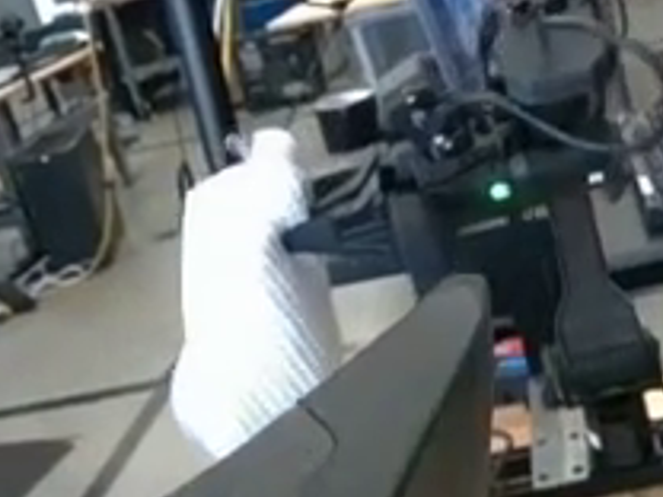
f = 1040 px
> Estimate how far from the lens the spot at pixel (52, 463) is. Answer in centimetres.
The depth is 318.7 centimetres.
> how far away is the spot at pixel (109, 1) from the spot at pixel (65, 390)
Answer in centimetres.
That's roughly 256.9 centimetres.
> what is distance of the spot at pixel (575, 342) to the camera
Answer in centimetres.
Close to 86.3 centimetres.
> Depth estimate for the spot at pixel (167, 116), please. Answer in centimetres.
634.5 centimetres from the camera.
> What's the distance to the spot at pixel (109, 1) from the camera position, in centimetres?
551.7 centimetres or so.
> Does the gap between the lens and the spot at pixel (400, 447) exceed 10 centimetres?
No.
